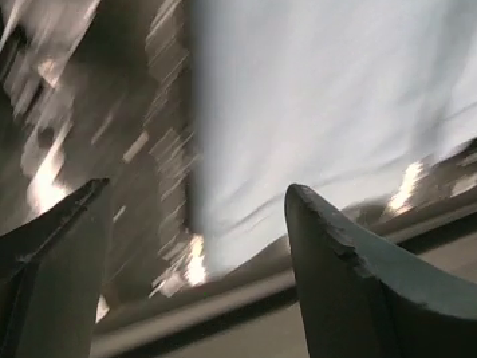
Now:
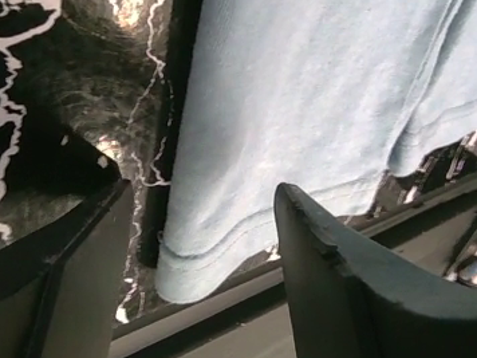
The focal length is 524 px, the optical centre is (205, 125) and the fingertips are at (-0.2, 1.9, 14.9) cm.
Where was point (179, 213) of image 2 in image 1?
[205, 190]
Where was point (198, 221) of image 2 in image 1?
[222, 196]
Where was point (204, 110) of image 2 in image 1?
[212, 100]
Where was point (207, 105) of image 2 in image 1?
[213, 95]
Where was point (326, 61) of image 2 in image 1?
[334, 52]
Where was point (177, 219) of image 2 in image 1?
[205, 195]
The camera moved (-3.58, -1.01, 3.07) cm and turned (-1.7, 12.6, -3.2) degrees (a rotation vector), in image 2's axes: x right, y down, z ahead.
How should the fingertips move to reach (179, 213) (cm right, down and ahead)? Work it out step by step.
Same point in image 1: (205, 190)
Lens distortion: small
Without the rotation = (205, 190) rotated by (1.7, -12.6, 3.2) degrees = (85, 172)
Shift in x = 85 - 179 = -94 px
Pixels from centre = 85 - 205 = -120 px
Depth = (focal length * move right - pixels from centre * move ahead) / shift = (524 * (-3.58) - (-120) * 3.07) / (-94) = (-1875.92 - (-368.4)) / (-94) = -1507.52 / (-94) = 16.0 cm
Right of the camera = (x - centre x) * depth / focal length = (179 - 205) * 16.0 / 524 = -0.8 cm
Down from the camera = (y - centre y) * depth / focal length = (213 - 125) * 16.0 / 524 = 2.7 cm
From the fingertips = (right, down, depth) - fingertips = (-0.8, 2.7, 16.0) - (-0.2, 1.9, 14.9) = (-0.6, 0.8, 1.1) cm
Between the fingers? maybe
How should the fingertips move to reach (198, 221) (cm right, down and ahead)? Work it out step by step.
Same point in image 1: (222, 196)
Lens distortion: small
Without the rotation = (222, 196) rotated by (1.7, -12.6, 3.2) degrees = (102, 179)
Shift in x = 102 - 198 = -96 px
Pixels from centre = 102 - 205 = -103 px
Depth = (focal length * move right - pixels from centre * move ahead) / shift = (524 * (-3.58) - (-103) * 3.07) / (-96) = (-1875.92 - (-316.21)) / (-96) = -1559.71 / (-96) = 16.2 cm
Right of the camera = (x - centre x) * depth / focal length = (198 - 205) * 16.2 / 524 = -0.2 cm
Down from the camera = (y - centre y) * depth / focal length = (221 - 125) * 16.2 / 524 = 3.0 cm
From the fingertips = (right, down, depth) - fingertips = (-0.2, 3.0, 16.2) - (-0.2, 1.9, 14.9) = (0.0, 1.1, 1.3) cm
Between the fingers? maybe
